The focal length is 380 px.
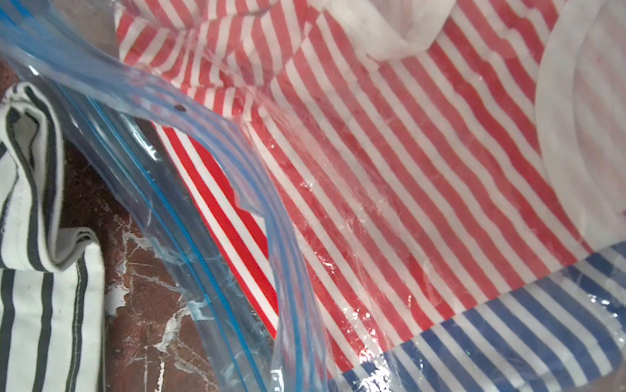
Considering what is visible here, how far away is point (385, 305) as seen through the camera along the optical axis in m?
0.16

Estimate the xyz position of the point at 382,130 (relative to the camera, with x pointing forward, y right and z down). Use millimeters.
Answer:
(164, 30, -25)

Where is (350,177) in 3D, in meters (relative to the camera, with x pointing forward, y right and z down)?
(0.166, 0.017, -0.006)

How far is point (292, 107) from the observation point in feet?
0.55

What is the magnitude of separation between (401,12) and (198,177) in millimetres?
109

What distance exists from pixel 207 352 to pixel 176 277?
4.2 centimetres

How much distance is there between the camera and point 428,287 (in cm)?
15.2

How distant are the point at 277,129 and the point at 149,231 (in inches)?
3.86

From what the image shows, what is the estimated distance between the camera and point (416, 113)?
0.16m

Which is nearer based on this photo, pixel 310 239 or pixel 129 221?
pixel 310 239

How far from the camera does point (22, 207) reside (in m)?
0.17

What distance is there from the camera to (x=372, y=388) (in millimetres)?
150

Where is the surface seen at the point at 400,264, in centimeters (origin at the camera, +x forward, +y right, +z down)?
(15.6, 3.7, 2.8)

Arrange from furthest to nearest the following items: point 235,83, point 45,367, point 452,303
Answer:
point 45,367 > point 235,83 > point 452,303

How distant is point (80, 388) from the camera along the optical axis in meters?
0.21

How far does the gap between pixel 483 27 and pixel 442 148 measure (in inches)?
1.79

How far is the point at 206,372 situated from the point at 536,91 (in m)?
0.20

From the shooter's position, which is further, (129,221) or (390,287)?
(129,221)

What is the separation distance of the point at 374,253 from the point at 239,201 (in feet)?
0.21

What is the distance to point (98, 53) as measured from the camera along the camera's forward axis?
18.2cm

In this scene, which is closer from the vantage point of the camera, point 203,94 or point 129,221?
point 203,94

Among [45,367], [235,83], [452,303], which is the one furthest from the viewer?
[45,367]

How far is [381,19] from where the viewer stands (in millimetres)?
147
